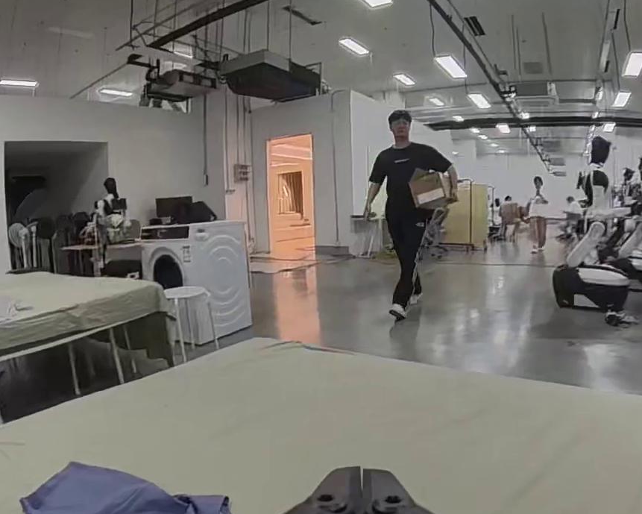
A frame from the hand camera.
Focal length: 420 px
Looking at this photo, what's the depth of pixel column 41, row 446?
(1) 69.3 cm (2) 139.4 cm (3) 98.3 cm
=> 1
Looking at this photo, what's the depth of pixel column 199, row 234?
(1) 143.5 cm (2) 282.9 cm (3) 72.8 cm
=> 2
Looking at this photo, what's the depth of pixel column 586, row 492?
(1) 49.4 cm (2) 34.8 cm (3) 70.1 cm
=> 1
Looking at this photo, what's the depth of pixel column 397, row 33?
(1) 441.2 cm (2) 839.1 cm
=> 2
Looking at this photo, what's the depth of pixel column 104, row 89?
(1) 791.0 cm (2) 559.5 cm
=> 1
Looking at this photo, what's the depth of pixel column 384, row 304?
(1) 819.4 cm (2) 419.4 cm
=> 2
